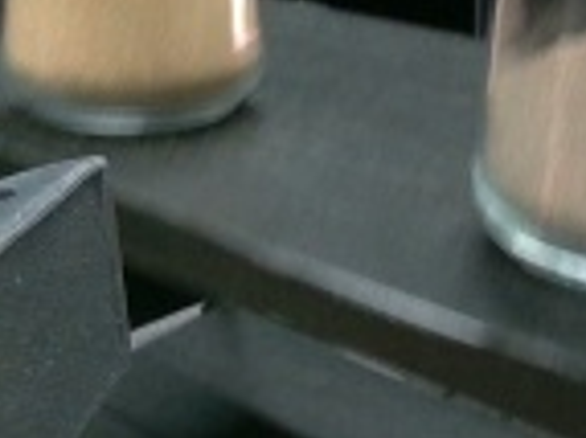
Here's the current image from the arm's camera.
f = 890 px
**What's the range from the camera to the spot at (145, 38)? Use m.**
0.205 m

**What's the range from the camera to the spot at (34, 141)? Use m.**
0.215 m

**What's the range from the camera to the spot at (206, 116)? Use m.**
0.225 m

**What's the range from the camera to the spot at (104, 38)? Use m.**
0.204 m

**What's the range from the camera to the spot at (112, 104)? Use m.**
0.211 m

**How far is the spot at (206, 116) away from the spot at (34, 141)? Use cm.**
3.9 cm

